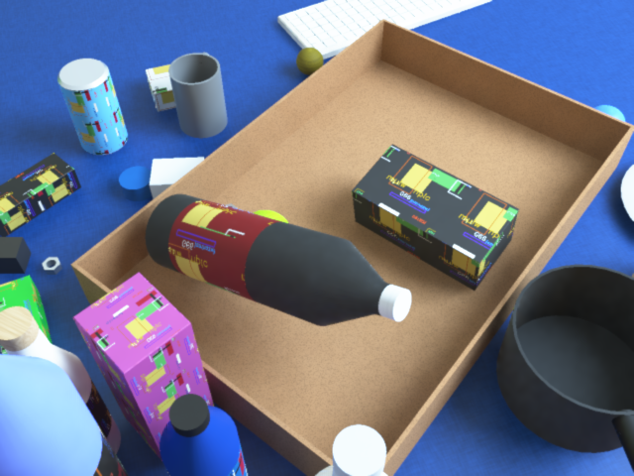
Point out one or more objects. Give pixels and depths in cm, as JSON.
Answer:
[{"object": "bottle", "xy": [270, 262], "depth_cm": 65.6}]

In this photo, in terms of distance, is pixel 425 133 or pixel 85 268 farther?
pixel 425 133

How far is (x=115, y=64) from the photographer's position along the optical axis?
3.613 feet

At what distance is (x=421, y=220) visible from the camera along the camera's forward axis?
79.3 centimetres

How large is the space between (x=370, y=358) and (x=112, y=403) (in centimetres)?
28.3

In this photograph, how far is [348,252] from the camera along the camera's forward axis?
643 millimetres

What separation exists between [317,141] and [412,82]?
0.650ft

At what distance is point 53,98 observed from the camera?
3.441ft

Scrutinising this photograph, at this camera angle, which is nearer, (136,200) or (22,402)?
(22,402)

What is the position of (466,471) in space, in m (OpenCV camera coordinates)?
(0.149, 0.232, 0.681)

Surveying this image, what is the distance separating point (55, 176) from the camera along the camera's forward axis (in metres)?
0.89

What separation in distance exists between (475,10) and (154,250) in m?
0.75

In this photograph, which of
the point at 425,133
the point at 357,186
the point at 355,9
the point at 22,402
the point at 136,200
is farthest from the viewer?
the point at 355,9

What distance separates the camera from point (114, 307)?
573 millimetres

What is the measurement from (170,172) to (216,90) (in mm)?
136

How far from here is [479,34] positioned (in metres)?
1.15

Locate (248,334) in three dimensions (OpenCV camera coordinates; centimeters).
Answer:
(-7.8, 11.0, 77.9)

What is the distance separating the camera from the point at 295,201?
907 mm
